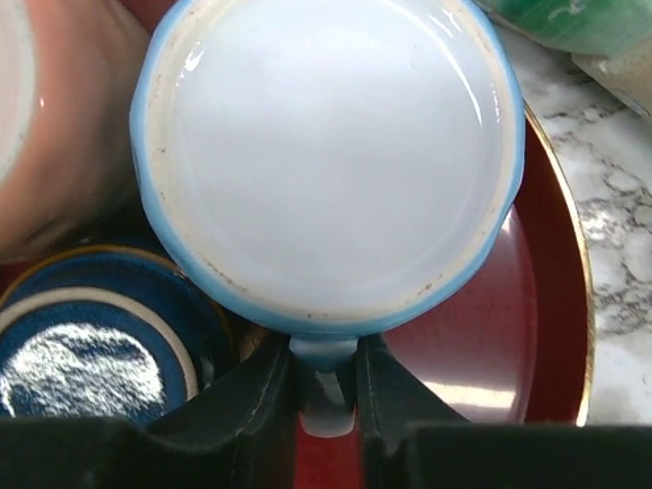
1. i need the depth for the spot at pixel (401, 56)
0.100 m.
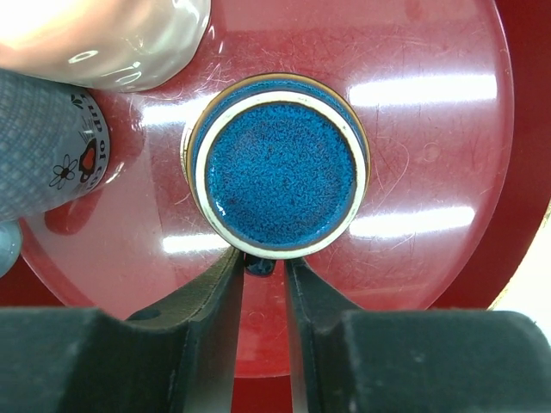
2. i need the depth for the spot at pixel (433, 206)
0.186 m.
